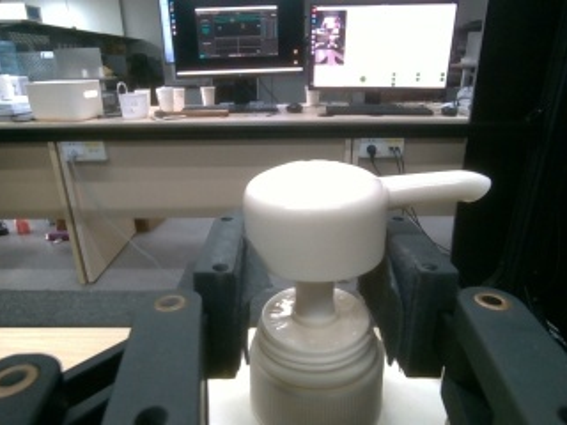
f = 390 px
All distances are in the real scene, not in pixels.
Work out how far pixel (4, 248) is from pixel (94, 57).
2.95 m
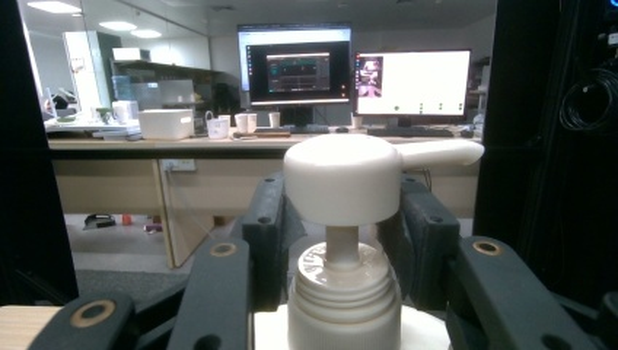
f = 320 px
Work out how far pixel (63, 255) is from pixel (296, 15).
3.20 m
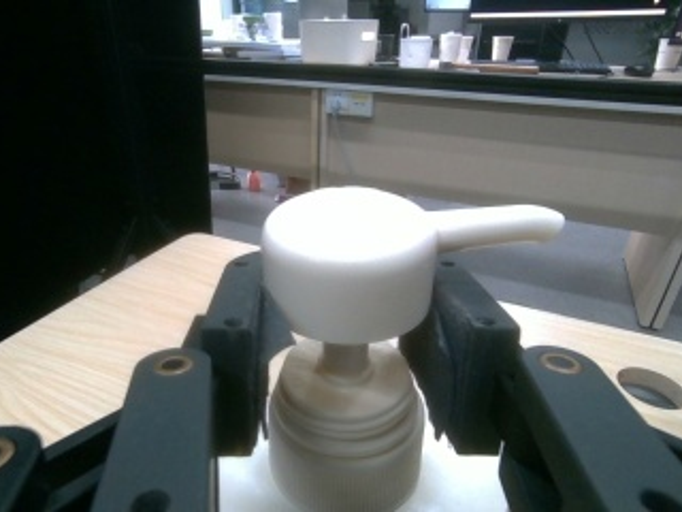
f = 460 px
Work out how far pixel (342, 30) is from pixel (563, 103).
0.77 m
